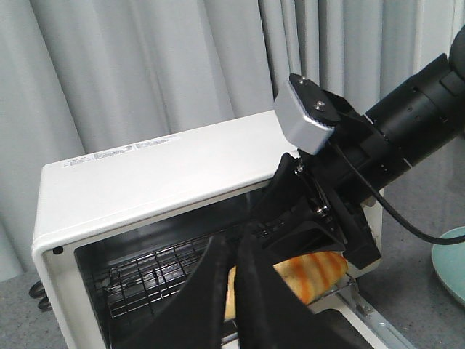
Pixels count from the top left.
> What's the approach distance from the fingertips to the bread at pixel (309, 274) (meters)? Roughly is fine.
Close to 0.18 m.
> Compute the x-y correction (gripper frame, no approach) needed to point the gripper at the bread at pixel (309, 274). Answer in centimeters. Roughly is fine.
Move the gripper 7 cm right and 15 cm down.
